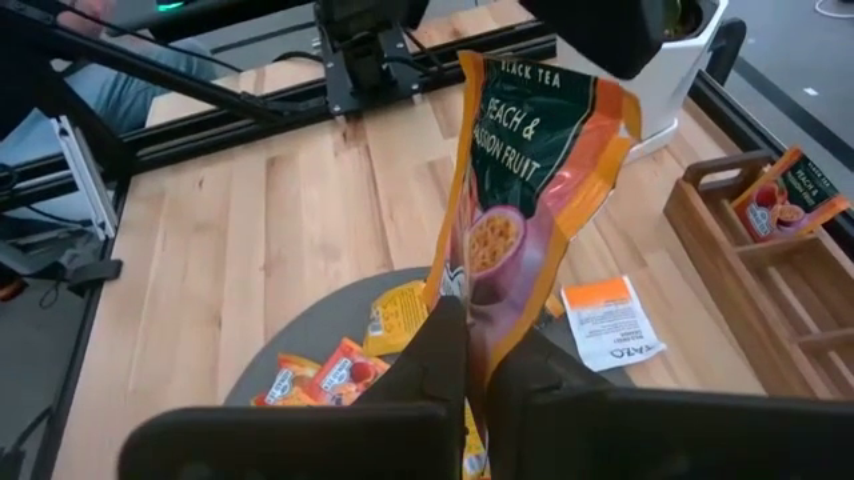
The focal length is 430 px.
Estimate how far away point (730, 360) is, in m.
0.339
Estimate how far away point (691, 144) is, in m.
0.468
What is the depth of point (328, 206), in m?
0.503
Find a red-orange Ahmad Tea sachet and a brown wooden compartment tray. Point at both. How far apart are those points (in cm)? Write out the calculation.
Red-orange Ahmad Tea sachet: at (793, 199), depth ≈ 34.7 cm
Brown wooden compartment tray: at (781, 280), depth ≈ 36.0 cm
Offset in the image plane ≈ 6.7 cm
Depth offset = 36.0 − 34.7 = 1.3 cm
Total distance = √(offset in the image plane² + depth offset²) = √(6.7² + 1.3²) = 6.8 cm
